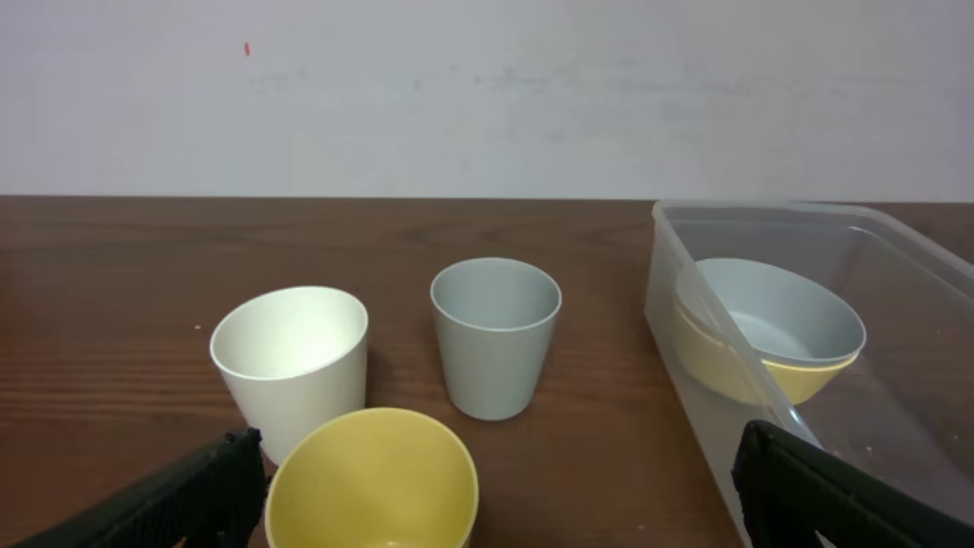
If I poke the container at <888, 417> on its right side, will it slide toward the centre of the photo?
yes
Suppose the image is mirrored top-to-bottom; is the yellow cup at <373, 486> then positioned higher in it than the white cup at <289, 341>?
yes
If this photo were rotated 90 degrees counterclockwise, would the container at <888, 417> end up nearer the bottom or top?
top
